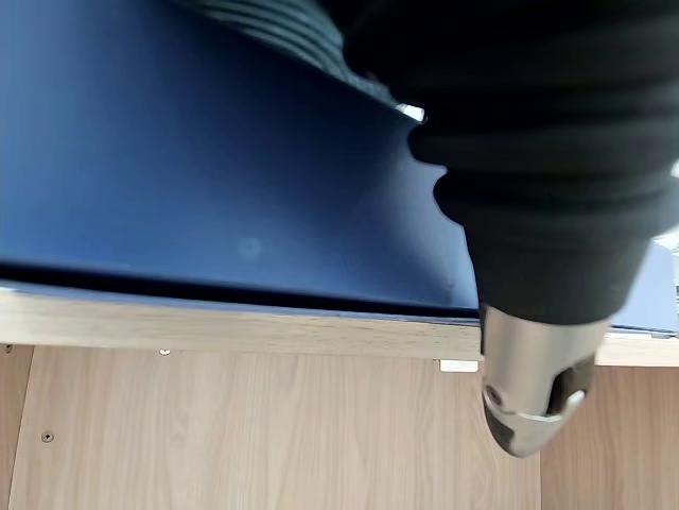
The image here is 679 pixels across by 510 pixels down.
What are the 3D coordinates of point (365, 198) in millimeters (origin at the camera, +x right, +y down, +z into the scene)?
(5, -19, 84)

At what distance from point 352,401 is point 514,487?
313 mm

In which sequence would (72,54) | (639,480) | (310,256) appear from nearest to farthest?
(72,54), (310,256), (639,480)

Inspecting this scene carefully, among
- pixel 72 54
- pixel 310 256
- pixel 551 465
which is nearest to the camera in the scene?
pixel 72 54

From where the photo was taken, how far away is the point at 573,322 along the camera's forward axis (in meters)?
0.065

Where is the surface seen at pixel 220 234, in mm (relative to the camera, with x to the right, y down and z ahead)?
(-24, -7, 63)

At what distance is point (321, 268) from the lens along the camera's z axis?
7.6 centimetres

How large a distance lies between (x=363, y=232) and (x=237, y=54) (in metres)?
0.044

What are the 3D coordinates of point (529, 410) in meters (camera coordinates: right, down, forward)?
(0.045, 0.034, 0.082)

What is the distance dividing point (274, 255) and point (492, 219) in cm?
4.3

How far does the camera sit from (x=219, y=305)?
7.1cm

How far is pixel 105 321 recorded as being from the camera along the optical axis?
0.235 feet

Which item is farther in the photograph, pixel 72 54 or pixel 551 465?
pixel 551 465

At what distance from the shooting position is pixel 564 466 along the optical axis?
506 mm

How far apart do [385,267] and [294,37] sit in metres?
0.054

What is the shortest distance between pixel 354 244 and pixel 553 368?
5.2 centimetres

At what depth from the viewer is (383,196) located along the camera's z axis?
3.43 inches

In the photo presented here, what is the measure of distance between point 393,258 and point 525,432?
0.058 meters

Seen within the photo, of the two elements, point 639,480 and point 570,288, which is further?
point 639,480

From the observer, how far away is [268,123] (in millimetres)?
68

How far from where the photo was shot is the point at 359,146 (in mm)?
83

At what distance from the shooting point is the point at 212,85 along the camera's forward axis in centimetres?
6.2

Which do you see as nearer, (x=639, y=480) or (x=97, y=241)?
(x=97, y=241)
